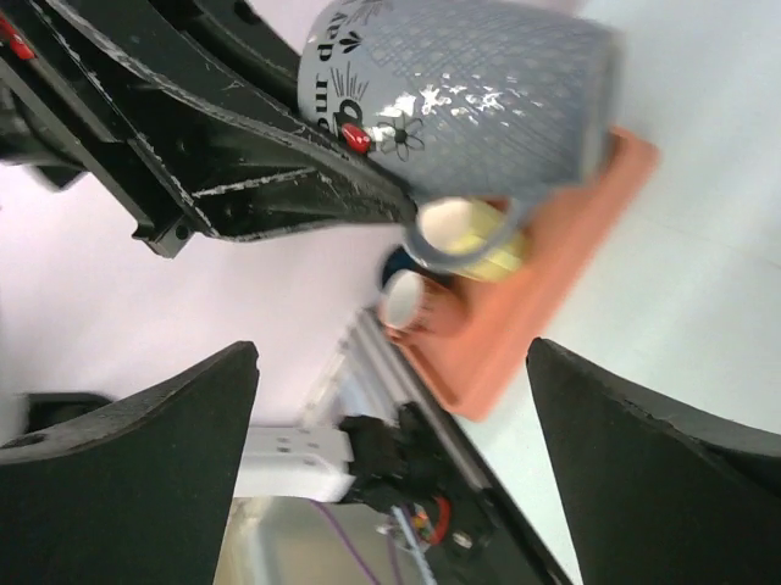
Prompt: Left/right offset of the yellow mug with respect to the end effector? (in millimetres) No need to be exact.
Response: That's 62 mm right.

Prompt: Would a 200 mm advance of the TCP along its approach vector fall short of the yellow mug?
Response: yep

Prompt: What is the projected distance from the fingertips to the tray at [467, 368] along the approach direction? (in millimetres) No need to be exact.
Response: About 206 mm.

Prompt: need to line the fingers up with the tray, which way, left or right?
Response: Going by the photo, right.

